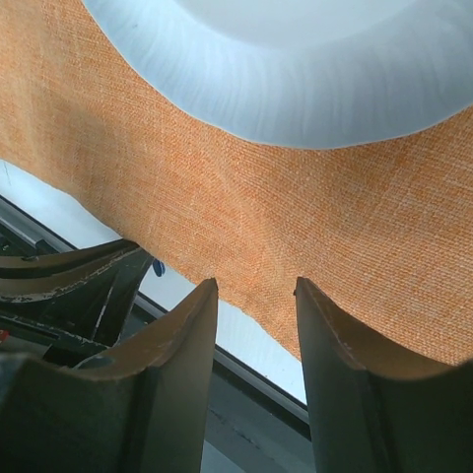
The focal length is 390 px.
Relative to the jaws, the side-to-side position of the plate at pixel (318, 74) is 0.020 m right.
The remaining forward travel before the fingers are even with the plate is 0.038 m.
